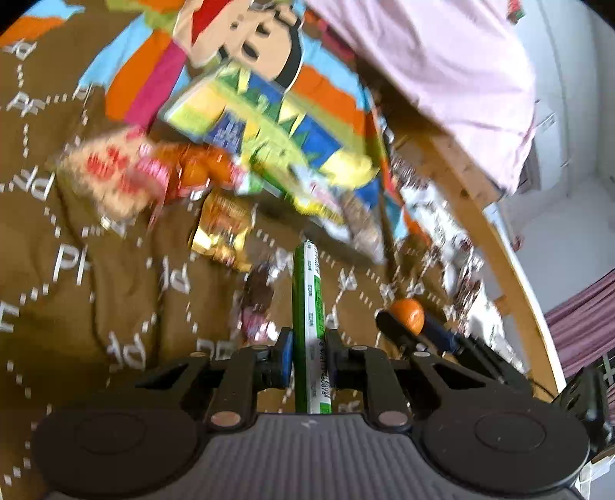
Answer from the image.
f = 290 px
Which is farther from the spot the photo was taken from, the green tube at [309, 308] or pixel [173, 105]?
pixel [173, 105]
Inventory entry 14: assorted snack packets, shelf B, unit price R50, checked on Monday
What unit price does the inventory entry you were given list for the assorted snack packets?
The entry lists a unit price of R50.
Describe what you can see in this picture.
A black gripper holds a slim green and white tube above a brown cloth with white lettering and drawings, where several shiny packets and a colourful box or packet lie, with pink fabric and a white wall in the tilted background.
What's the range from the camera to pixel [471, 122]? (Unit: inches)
about 27.7 inches
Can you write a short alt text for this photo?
Wrist view of a black gripper holding a green and white tube over a patterned brown cloth scattered with colourful packets.
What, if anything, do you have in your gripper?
I'm holding a slim green and white tube upright between my gripper's fingers.
